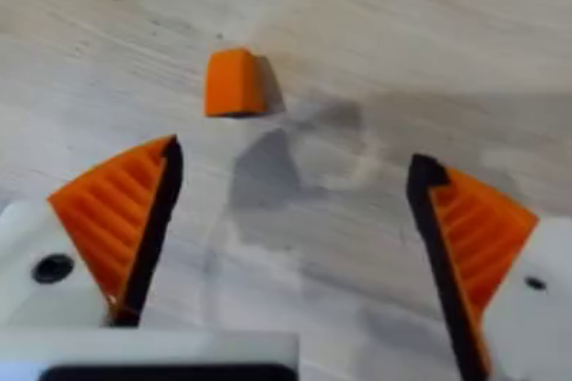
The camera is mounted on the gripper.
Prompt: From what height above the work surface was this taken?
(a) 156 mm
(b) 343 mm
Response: b

